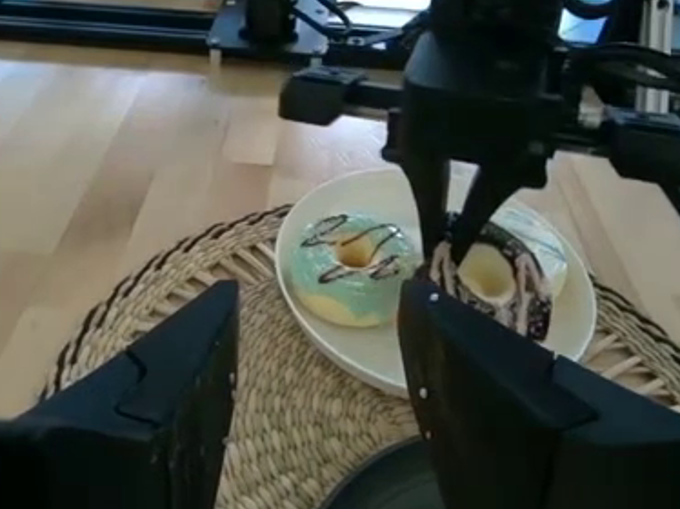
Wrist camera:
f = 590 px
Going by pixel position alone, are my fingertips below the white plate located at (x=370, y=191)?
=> yes
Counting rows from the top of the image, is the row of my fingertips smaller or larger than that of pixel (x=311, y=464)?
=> smaller
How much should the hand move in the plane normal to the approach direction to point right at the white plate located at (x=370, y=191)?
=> right 6.1 centimetres, down 7.9 centimetres
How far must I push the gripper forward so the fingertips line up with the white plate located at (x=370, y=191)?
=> about 30.9 centimetres
